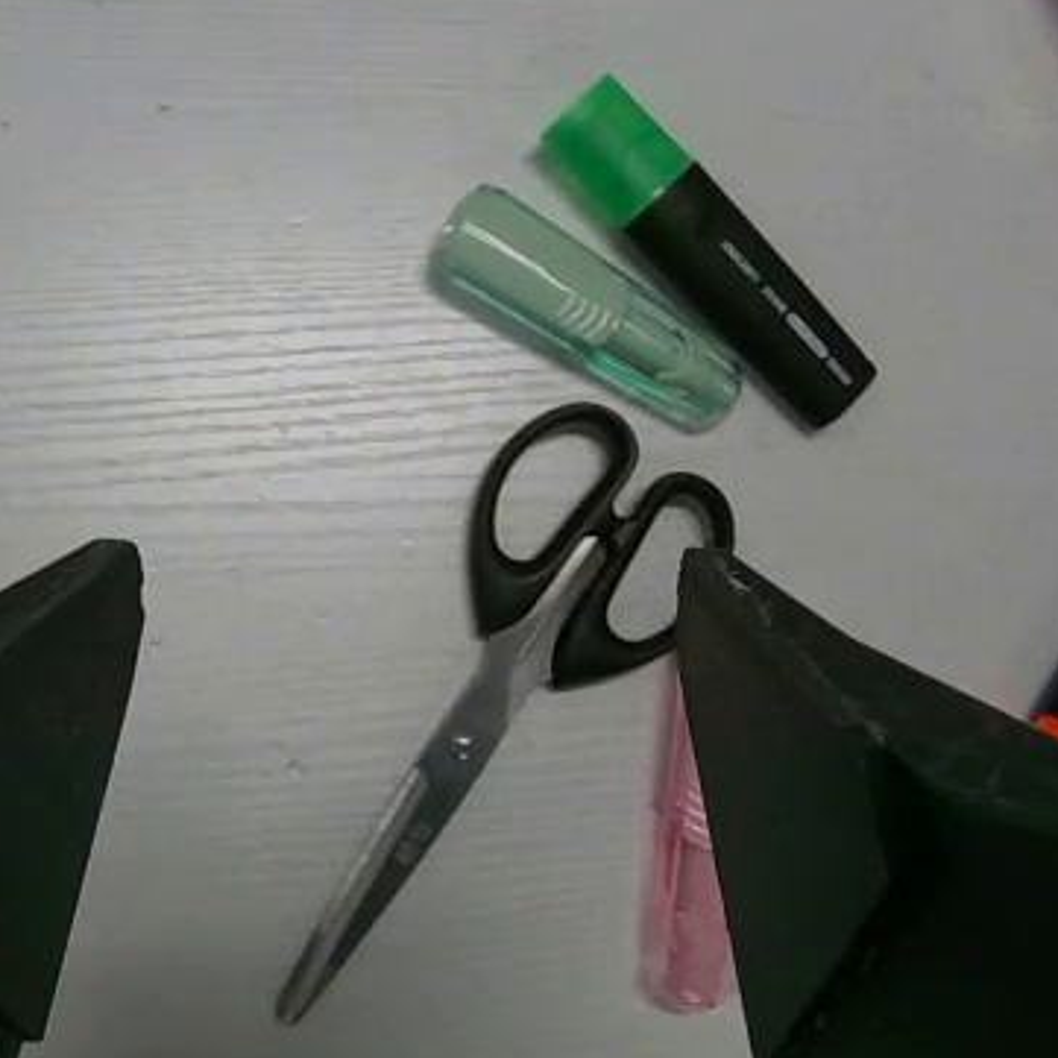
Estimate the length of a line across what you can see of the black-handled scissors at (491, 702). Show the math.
Physical size ~ 14.9 cm
Opposite edges: (303, 1016), (638, 458)
Apparent size = sqrt((638 - 303)**2 + (1016 - 458)**2) = 651 px
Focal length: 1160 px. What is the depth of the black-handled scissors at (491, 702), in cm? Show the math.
Depth = focal length * physical size / apparent size = 1160 * 14.9 / 651 = 26.5 cm
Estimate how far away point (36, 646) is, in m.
0.116
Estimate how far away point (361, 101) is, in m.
0.293
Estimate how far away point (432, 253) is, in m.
0.289
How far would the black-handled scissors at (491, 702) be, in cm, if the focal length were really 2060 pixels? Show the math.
Depth = focal length * physical size / apparent size = 2060 * 14.9 / 651 = 47.1 cm
